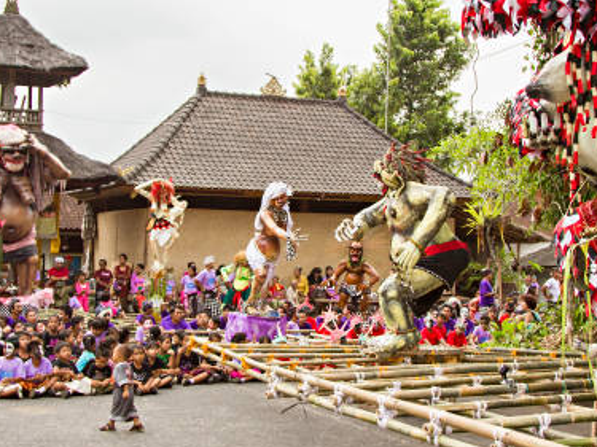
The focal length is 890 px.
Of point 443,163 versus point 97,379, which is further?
point 443,163

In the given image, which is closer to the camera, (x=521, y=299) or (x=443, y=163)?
(x=521, y=299)

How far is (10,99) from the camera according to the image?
724 inches

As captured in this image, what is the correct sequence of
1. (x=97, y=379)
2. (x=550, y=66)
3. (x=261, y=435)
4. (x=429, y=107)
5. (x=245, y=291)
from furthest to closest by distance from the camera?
(x=429, y=107)
(x=245, y=291)
(x=97, y=379)
(x=261, y=435)
(x=550, y=66)

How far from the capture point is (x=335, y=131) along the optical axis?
22.6 meters

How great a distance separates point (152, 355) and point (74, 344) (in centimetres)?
93

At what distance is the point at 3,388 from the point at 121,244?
1132 centimetres

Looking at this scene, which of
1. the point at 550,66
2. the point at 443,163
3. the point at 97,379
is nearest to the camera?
the point at 550,66

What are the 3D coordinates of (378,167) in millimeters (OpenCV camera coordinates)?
(646, -454, 7277)

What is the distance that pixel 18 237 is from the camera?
12.1m

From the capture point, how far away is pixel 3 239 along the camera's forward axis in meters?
12.0

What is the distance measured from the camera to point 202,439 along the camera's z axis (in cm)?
709

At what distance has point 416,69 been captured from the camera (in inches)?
1238

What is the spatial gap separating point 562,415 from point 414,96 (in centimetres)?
2847

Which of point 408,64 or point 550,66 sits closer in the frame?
point 550,66

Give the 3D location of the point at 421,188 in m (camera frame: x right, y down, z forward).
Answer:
(0.97, -0.28, 7.08)

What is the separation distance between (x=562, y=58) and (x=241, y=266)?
7863 mm

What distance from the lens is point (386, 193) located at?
7.45m

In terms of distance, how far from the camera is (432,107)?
103 ft

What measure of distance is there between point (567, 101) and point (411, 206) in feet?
8.00

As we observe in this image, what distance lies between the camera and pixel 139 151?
20.7 metres

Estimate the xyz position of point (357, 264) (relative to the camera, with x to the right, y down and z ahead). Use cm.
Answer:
(75, 52, 1138)

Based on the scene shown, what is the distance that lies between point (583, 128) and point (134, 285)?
1157 cm
